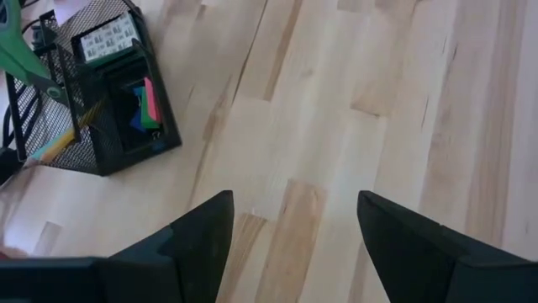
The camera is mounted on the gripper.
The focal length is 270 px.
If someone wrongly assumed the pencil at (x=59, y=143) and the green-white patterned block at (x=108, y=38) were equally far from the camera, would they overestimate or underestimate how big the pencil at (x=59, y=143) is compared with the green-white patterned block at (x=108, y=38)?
Overestimate

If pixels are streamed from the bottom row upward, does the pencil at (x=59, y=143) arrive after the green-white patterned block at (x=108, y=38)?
No

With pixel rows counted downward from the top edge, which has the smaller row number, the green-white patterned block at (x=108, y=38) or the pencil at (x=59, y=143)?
The green-white patterned block

